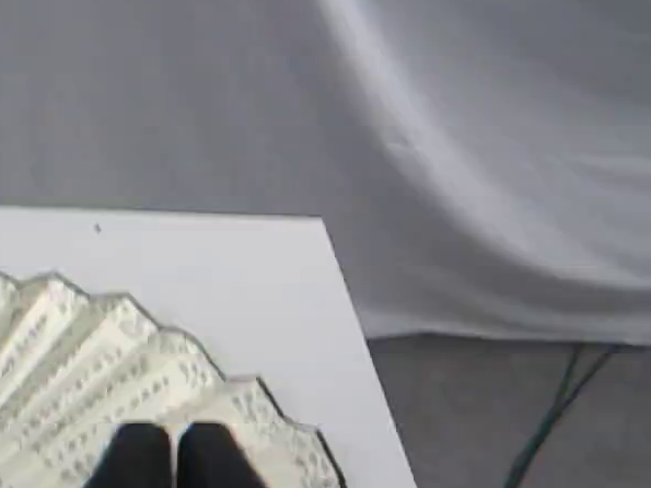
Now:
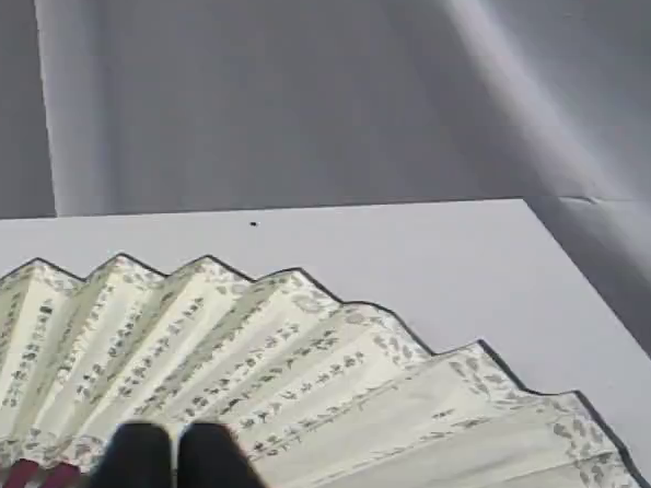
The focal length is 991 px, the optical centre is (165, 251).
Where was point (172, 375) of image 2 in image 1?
[14, 395]
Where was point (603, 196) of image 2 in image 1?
[423, 143]
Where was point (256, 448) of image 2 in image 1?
[74, 468]
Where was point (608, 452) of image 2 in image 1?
[331, 480]
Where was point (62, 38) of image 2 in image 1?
out of view
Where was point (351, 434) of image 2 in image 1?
hidden
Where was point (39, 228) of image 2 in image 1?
out of view
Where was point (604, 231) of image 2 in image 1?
[421, 173]
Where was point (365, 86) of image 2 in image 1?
[225, 26]
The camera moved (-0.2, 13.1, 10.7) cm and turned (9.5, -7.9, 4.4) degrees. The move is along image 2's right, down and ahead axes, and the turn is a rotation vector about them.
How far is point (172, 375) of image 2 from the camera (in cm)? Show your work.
In image 1: (14, 395)
Lens distortion: small
Without the rotation = (14, 395) rotated by (-9.5, 7.9, -4.4) degrees = (167, 572)
Shift in y = 572 - 375 = 197 px
Pixels from centre = 572 - 251 = 321 px
Depth = (focal length · move down - pixels from centre · move ahead) / shift = (991 · 13.1 - 321 · 10.7) / 197 = (12982.1 - 3434.7) / 197 = 9547.4 / 197 = 48.5 cm
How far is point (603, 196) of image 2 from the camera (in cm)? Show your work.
In image 1: (423, 143)
Lens distortion: small
Without the rotation = (423, 143) rotated by (-9.5, 7.9, -4.4) degrees = (570, 281)
Shift in y = 281 - 196 = 85 px
Pixels from centre = 281 - 251 = 30 px
Depth = (focal length · move down - pixels from centre · move ahead) / shift = (991 · 13.1 - 30 · 10.7) / 85 = (12982.1 - 321) / 85 = 12661.1 / 85 = 149.0 cm
